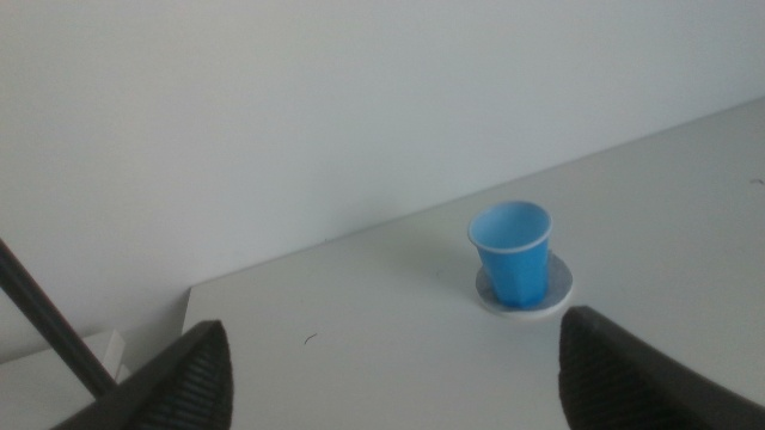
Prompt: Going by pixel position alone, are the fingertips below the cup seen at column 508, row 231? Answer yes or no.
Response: yes

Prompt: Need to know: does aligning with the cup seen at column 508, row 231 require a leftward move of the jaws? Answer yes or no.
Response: no

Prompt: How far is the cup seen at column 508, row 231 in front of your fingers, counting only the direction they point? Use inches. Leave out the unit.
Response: 14.6

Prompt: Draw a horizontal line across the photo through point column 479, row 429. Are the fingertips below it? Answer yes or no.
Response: no

